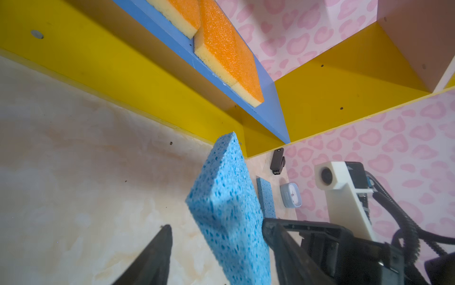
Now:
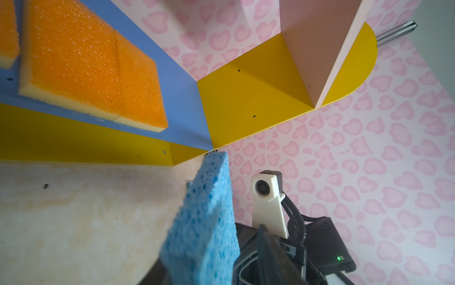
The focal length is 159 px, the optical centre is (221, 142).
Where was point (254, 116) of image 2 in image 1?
[341, 108]
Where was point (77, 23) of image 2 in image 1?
[218, 16]
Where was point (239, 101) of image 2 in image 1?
[322, 95]
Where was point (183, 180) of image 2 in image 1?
[254, 175]
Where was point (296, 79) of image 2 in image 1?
[401, 64]
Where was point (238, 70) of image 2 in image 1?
[321, 66]
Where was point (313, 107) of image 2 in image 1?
[430, 91]
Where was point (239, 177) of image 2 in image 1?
[307, 191]
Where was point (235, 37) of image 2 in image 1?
[315, 39]
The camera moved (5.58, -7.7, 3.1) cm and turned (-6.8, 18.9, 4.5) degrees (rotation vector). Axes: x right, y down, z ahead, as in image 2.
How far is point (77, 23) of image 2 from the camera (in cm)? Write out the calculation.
In image 1: (218, 16)
Lens distortion: small, but non-square pixels can throw off triangulation
Depth by eye ≈ 15.8 cm
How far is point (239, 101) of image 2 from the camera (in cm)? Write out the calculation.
In image 1: (322, 95)
Lens distortion: small
With the camera's turn undone = (322, 95) rotated by (6.8, -18.9, -4.5) degrees = (258, 76)
Disparity in y = 76 − 101 = -25 px
Pixels from centre = 76 − 142 = -66 px
Depth = (focal length × move down − pixels from centre × move ahead) ÷ disparity = (159 × (-7.7) − (-66) × 3.1) ÷ (-25) = (-1224.3 − (-204.6)) ÷ (-25) = -1019.7 ÷ (-25) = 40.8 cm
